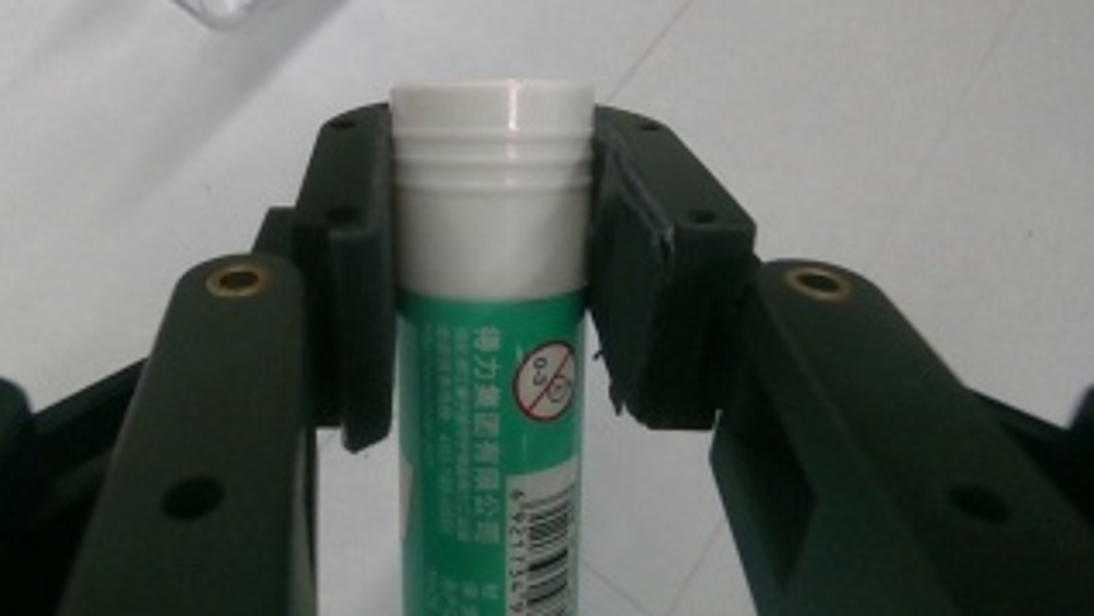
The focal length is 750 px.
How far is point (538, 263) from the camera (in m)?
0.083
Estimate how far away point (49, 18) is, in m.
0.251
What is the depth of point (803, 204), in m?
0.227
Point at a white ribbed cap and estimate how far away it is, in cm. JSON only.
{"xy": [493, 149], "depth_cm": 8.2}
